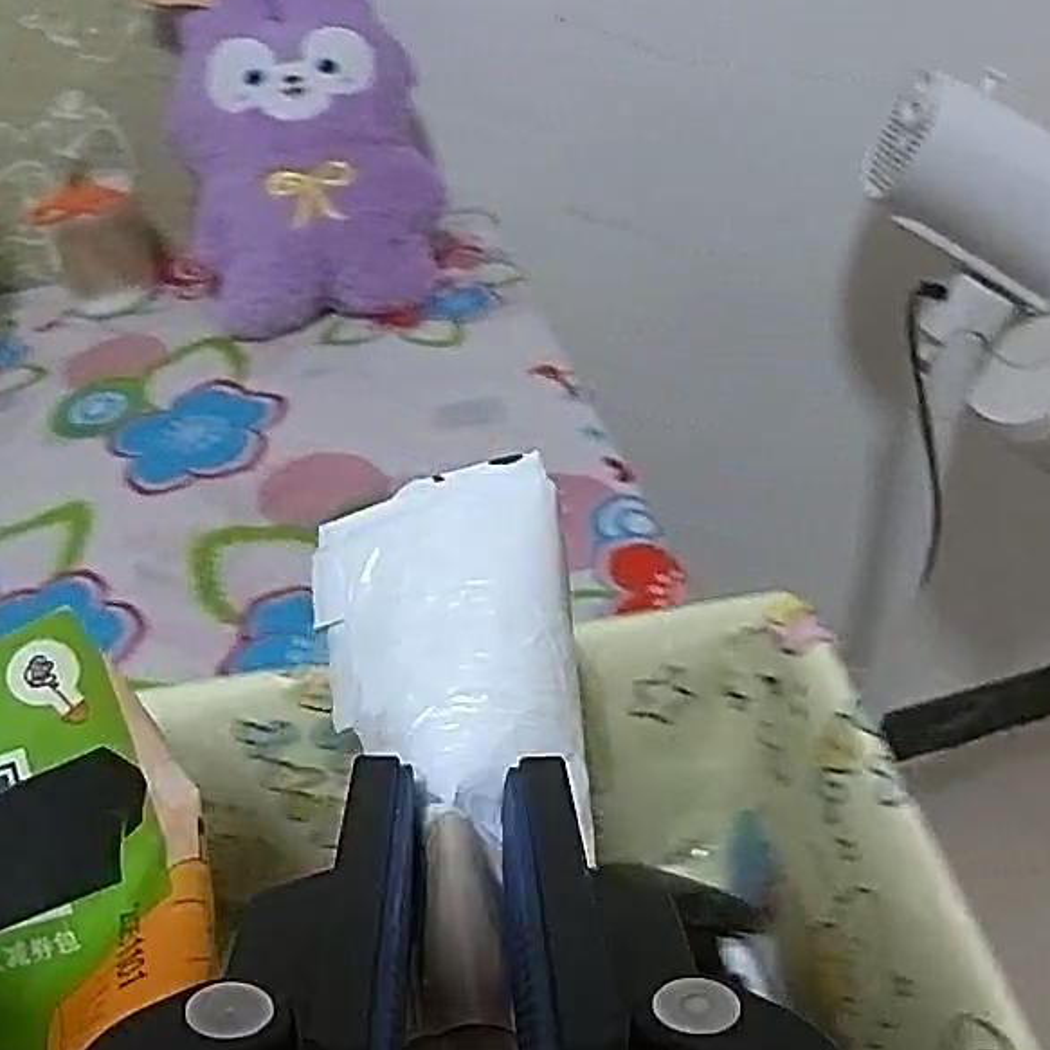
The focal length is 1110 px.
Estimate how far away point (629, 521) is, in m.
0.43
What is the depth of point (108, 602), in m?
0.42
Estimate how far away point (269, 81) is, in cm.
56.6
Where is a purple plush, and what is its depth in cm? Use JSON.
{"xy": [294, 121], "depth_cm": 56.0}
